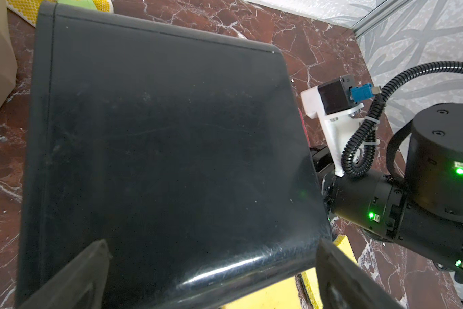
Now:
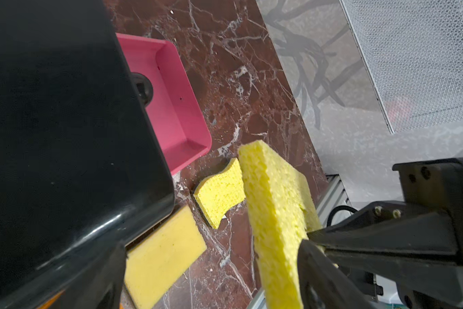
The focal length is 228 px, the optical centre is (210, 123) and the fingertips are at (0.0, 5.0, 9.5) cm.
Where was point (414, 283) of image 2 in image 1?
out of view
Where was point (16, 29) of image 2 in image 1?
[244, 87]
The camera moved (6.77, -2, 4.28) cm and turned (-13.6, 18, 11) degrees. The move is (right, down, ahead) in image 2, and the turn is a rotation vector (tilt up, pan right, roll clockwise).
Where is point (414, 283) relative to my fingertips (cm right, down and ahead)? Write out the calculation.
Same point in image 1: out of view, so can't triangulate
Depth: about 13.0 cm
Right of the camera: about 11.7 cm
Down from the camera: about 8.5 cm
Offset = (right, down, depth) - fingertips = (11.7, 8.5, 13.0) - (0.0, 5.0, 9.5) = (11.7, 3.5, 3.5) cm
Between the fingers? no
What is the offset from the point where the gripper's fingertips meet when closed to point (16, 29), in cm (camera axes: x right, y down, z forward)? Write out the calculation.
Same point in image 1: (244, 87)
Lens distortion: small
Without the rotation = (244, 87) rotated by (13.6, -18, -11) degrees = (158, 28)
Disparity in x = 158 - 16 = 142 px
Pixels from centre = 158 - 210 = -52 px
Depth = (focal length * move right - pixels from centre * move ahead) / disparity = (228 * 6.77 - (-52) * 4.28) / 142 = (1543.56 - (-222.56)) / 142 = 1766.12 / 142 = 12.4 cm
Right of the camera: about -10.6 cm
Down from the camera: about -4.8 cm
Offset = (right, down, depth) - fingertips = (-10.6, -4.8, 12.4) - (0.0, 5.0, 9.5) = (-10.6, -9.8, 2.9) cm
Between the fingers? no
